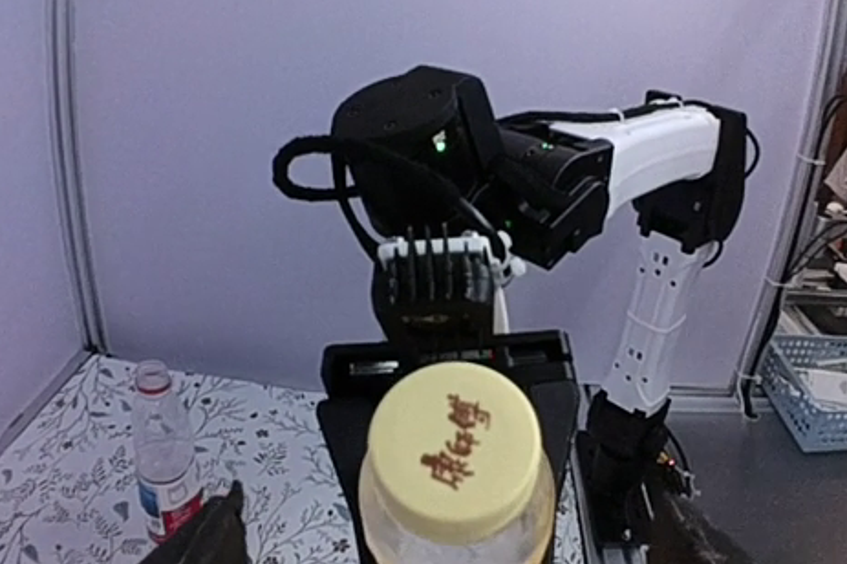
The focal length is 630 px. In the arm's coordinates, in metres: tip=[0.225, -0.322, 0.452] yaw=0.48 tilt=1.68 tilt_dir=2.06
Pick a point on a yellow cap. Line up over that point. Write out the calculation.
Yellow cap: pixel (454, 447)
Going straight down, the gripper lands at: (447, 531)
Offset right in the picture ≈ 0.001 m
Offset up in the picture ≈ 0.010 m
Picture right, in the arm's axes = (cos(yaw), sin(yaw)) = (cos(0.48), sin(0.48)) = (0.887, 0.462)
Picture up, in the arm's axes = (-sin(yaw), cos(yaw)) = (-0.462, 0.887)
Move = offset right * picture right + offset up * picture up = 0.001 * (0.887, 0.462) + 0.010 * (-0.462, 0.887) = (-0.004, 0.009) m
Target = tip + move = (0.225, -0.322) + (-0.004, 0.009) = (0.221, -0.313) m
Length of the move = sqrt((-0.004)^2 + 0.009^2) = 0.010 m
Already lined up (within 0.02 m)? 0.010 < 0.02, so yes
